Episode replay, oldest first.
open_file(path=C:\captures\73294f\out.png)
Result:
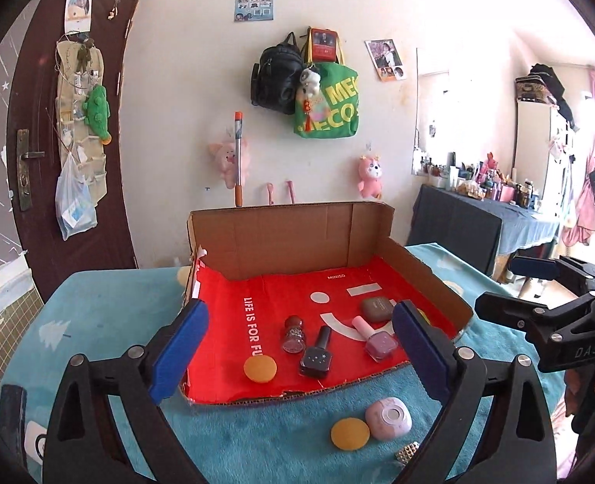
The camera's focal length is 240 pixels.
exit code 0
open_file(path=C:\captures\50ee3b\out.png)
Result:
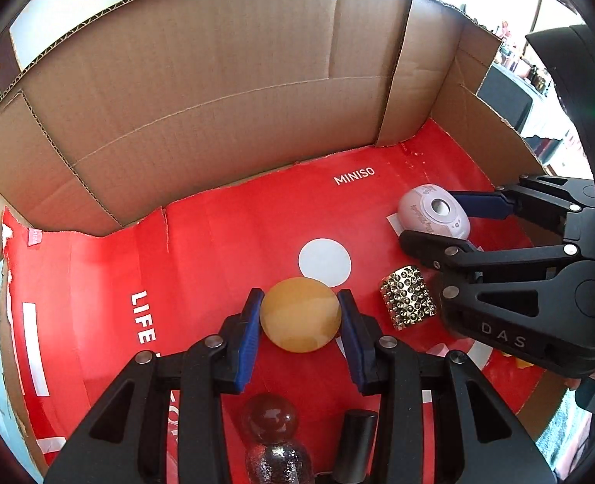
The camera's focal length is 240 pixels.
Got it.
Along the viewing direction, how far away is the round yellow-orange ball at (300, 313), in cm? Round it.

10 cm.

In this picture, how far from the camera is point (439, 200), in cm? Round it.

12 cm.

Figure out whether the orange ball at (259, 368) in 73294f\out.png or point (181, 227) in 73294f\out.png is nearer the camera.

The orange ball at (259, 368) in 73294f\out.png.

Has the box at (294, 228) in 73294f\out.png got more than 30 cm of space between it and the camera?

Yep.

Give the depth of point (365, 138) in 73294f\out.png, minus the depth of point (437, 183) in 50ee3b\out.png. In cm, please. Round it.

104 cm.

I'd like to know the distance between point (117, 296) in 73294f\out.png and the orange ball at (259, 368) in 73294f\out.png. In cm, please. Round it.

31 cm.

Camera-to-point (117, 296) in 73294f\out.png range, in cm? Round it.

34 cm.

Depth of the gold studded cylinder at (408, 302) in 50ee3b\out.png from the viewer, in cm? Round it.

10 cm.

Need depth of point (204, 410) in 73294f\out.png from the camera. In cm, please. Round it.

20 cm.

